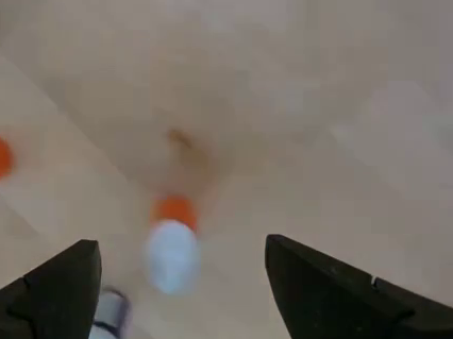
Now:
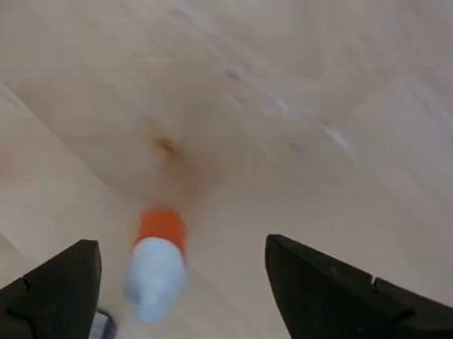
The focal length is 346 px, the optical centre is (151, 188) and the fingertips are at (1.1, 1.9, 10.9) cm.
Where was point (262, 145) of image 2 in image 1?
[269, 140]
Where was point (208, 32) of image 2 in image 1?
[220, 33]
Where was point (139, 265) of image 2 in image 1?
[156, 245]
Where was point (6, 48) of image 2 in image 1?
[33, 46]
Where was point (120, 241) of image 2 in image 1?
[136, 226]
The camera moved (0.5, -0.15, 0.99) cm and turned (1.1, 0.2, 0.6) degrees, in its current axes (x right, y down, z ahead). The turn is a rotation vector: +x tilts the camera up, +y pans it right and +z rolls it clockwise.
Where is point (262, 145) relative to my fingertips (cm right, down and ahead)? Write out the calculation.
Match in image 1: (269, 140)
Lens distortion: small
Corrected for the turn = (269, 140) rotated by (-1.1, -0.2, -0.6) degrees = (267, 146)
Disparity in x = 267 - 262 = 5 px, too small to triangulate
Depth ≈ 11.5 cm
Right of the camera = (x - centre x) · depth / focal length = (262 - 151) · 11.5 / 346 = 3.7 cm
Down from the camera = (y - centre y) · depth / focal length = (145 - 188) · 11.5 / 346 = -1.4 cm
From the fingertips = (right, down, depth) - fingertips = (3.7, -1.4, 11.5) - (1.1, 1.9, 10.9) = (2.6, -3.3, 0.6) cm
If I closed now, would that point be between the fingertips? no
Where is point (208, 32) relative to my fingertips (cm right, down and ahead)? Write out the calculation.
Match in image 1: (220, 33)
Lens distortion: small
Corrected for the turn = (220, 33) rotated by (-1.1, -0.2, -0.6) degrees = (217, 40)
Disparity in x = 217 - 208 = 9 px, too small to triangulate
Depth ≈ 10.6 cm
Right of the camera = (x - centre x) · depth / focal length = (208 - 151) · 10.6 / 346 = 1.7 cm
Down from the camera = (y - centre y) · depth / focal length = (32 - 188) · 10.6 / 346 = -4.8 cm
From the fingertips = (right, down, depth) - fingertips = (1.7, -4.8, 10.6) - (1.1, 1.9, 10.9) = (0.6, -6.7, -0.3) cm
If I closed now, would that point be between the fingertips? no
